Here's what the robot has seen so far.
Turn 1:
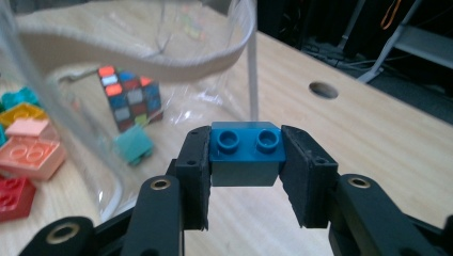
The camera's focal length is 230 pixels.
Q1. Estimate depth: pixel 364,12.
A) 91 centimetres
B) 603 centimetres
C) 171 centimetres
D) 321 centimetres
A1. C) 171 centimetres

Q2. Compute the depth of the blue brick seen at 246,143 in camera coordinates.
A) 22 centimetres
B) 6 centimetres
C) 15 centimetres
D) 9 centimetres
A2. D) 9 centimetres

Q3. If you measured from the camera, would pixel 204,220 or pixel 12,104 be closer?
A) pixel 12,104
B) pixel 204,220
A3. B) pixel 204,220

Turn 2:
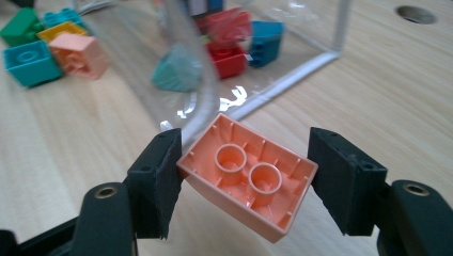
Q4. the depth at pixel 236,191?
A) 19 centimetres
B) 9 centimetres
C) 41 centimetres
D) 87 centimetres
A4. B) 9 centimetres

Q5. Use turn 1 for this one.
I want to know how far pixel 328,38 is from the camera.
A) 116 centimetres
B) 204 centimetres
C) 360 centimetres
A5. B) 204 centimetres

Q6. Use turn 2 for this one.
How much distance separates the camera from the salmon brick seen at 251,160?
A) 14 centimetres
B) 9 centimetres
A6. B) 9 centimetres

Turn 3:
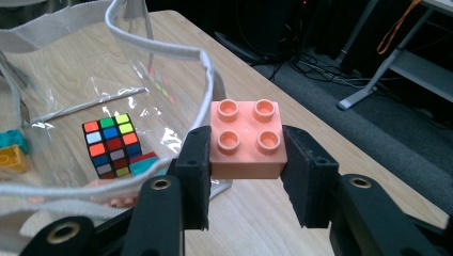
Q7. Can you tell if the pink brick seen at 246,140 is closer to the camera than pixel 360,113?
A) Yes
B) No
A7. A) Yes

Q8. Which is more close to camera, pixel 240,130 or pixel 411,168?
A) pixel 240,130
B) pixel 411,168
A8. A) pixel 240,130

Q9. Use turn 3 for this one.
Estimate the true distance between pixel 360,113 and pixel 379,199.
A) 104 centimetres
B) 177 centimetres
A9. B) 177 centimetres

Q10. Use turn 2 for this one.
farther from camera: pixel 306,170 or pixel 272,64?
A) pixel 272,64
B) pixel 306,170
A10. A) pixel 272,64

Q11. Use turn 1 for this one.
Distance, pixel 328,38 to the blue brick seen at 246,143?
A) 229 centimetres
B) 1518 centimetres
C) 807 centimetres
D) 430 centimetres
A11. A) 229 centimetres

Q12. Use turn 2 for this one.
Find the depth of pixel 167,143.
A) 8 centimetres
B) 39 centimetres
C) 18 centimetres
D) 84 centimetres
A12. A) 8 centimetres

